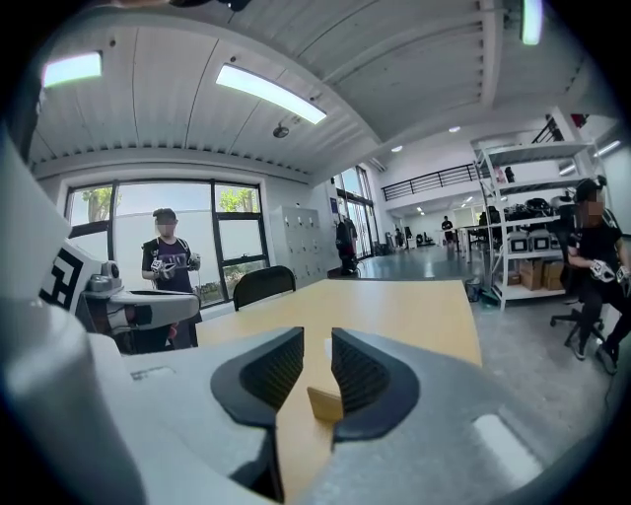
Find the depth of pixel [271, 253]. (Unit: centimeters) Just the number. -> 268.0
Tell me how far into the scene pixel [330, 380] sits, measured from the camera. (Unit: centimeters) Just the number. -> 26.3
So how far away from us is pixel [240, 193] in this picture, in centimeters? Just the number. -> 245.6
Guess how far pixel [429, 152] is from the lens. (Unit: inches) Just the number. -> 133.0
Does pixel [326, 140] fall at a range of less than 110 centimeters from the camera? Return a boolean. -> False
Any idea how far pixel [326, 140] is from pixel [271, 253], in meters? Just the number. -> 2.209
